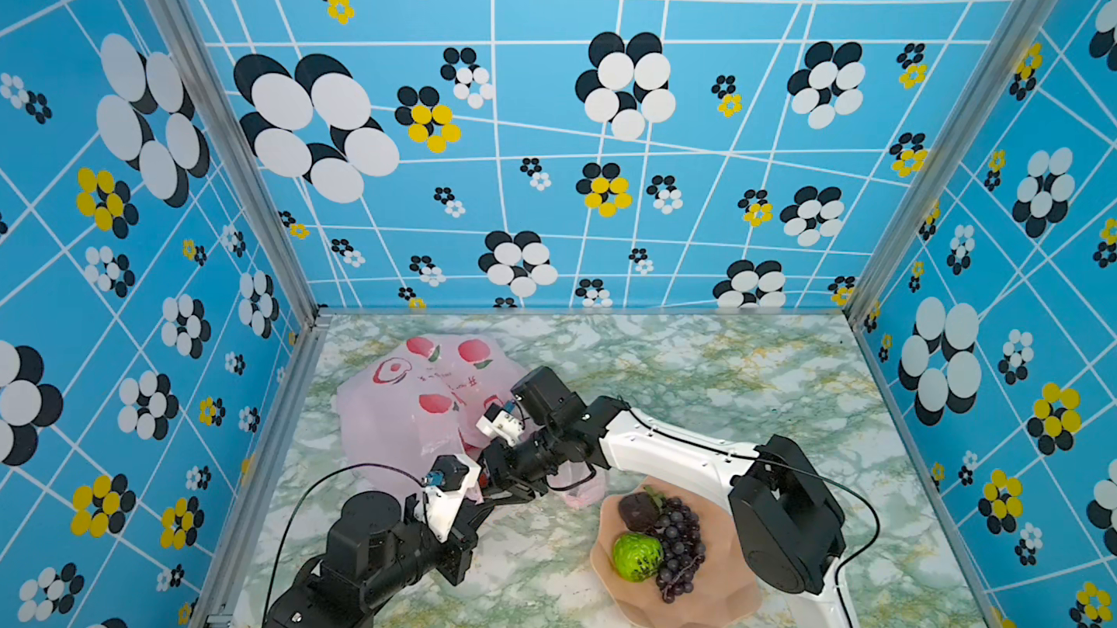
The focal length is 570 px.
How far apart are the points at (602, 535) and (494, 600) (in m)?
0.189
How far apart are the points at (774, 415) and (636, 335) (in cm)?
30.9
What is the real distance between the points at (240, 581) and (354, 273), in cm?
62.0
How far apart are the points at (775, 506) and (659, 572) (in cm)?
36.2
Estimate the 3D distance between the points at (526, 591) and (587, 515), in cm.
15.7
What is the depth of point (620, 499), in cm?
89.1
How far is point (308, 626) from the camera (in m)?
0.521
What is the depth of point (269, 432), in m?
1.100
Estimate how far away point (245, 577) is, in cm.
88.3
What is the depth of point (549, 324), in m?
1.213
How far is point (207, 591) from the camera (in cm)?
91.7
